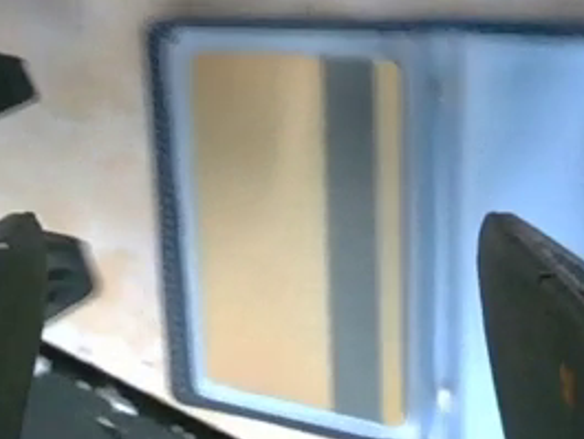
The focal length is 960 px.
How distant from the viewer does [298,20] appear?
221mm

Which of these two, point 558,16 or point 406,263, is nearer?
point 558,16

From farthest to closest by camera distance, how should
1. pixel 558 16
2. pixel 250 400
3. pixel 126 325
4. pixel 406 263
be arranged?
pixel 126 325
pixel 250 400
pixel 406 263
pixel 558 16

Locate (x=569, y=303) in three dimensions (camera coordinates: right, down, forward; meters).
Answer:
(0.031, 0.009, 0.109)

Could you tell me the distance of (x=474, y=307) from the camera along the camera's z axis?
0.210 m

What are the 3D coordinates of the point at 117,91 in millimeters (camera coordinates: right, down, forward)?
(-47, -35, 255)

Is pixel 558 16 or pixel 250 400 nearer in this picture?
pixel 558 16

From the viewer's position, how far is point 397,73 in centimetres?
20.2

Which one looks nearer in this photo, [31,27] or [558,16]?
[558,16]

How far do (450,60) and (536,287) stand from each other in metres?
0.085

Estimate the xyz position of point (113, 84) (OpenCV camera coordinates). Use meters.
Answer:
(-0.048, -0.036, 0.255)

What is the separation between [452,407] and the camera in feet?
0.719

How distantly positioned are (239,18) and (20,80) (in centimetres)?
5.8

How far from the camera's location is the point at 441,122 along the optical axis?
0.201m

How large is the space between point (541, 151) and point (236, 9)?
0.082 m

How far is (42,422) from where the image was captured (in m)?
0.302

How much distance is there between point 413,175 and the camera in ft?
0.679

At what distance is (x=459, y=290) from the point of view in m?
0.210

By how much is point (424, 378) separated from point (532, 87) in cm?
7.2

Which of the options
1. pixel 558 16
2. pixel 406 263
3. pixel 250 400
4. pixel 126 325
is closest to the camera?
pixel 558 16

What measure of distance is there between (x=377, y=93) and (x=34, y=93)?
0.093 meters

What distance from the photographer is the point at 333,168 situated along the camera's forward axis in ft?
0.709

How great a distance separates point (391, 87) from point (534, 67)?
3.1 cm
